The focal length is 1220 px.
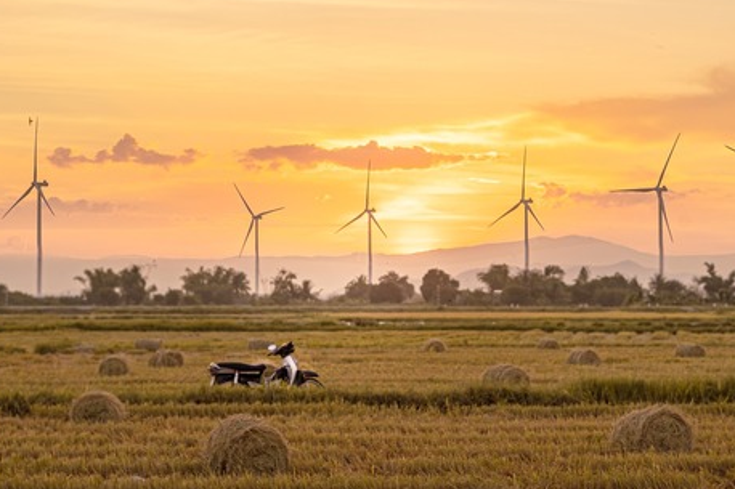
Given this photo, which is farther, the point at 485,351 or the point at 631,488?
the point at 485,351

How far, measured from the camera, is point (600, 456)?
17.3 metres

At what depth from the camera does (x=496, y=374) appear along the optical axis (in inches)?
1110

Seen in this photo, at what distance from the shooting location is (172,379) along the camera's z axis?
31.7 metres

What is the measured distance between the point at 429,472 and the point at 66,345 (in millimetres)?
35071

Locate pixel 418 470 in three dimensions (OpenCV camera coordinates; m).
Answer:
(0.67, 2.99, 16.15)

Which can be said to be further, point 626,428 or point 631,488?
point 626,428

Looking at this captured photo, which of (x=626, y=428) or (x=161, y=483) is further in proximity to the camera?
(x=626, y=428)

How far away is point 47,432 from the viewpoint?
20.7m

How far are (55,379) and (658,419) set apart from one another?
18504 millimetres

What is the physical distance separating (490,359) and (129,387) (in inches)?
587

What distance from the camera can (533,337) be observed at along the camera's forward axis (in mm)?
56435

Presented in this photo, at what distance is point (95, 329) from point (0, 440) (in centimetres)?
5250

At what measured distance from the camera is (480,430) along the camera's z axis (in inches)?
800

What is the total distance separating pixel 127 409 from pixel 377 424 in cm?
542

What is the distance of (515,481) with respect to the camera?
15.2 metres

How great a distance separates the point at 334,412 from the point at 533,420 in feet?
13.2

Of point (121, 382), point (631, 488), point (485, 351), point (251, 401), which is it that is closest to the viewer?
point (631, 488)

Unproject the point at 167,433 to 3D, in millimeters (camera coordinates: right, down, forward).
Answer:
(-3196, 3051, 20029)

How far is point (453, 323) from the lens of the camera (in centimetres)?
7774

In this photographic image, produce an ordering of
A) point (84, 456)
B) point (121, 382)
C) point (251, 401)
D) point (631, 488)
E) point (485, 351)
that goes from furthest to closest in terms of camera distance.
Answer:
point (485, 351)
point (121, 382)
point (251, 401)
point (84, 456)
point (631, 488)

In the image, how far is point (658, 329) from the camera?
67.0 metres

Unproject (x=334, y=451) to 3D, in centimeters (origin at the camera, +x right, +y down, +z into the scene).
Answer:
(-47, 302, 1793)
